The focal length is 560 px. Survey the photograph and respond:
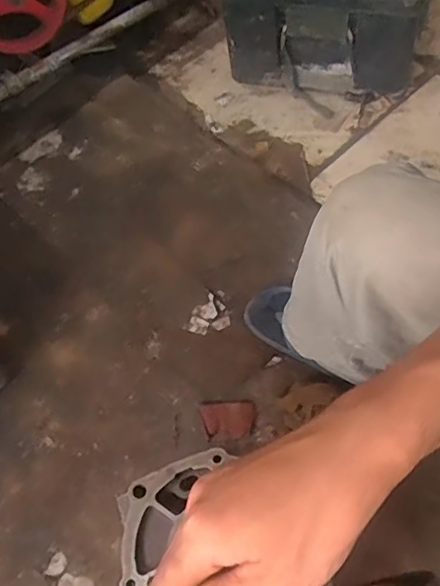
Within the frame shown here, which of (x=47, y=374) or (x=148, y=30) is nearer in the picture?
(x=47, y=374)

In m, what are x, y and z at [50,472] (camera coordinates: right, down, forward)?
(-0.241, 0.259, 0.841)

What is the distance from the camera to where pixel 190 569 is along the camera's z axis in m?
0.251

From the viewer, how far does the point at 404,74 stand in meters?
1.060

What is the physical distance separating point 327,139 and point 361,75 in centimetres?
13.8

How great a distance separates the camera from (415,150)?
992 mm

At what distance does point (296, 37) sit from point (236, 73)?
0.570 ft

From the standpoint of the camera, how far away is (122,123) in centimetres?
108.8

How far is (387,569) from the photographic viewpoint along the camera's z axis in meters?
0.709

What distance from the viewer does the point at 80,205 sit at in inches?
40.49

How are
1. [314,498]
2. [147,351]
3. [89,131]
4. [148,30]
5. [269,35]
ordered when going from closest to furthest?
[314,498] → [147,351] → [269,35] → [89,131] → [148,30]

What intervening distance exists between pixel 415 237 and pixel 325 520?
0.651 ft

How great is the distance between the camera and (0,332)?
939 mm

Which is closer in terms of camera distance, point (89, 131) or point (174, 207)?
point (174, 207)

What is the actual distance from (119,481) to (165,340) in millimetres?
219

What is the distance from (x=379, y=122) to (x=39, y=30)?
621 millimetres

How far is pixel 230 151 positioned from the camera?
1049 mm

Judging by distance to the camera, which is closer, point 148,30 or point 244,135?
point 244,135

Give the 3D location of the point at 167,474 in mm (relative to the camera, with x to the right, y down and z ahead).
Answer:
(-50, 179, 562)

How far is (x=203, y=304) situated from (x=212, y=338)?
62mm

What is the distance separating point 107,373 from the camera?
0.891 meters

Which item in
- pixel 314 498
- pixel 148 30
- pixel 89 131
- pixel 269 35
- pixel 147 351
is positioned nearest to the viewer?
pixel 314 498

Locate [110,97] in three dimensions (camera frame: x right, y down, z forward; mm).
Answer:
(-210, -382, 1107)
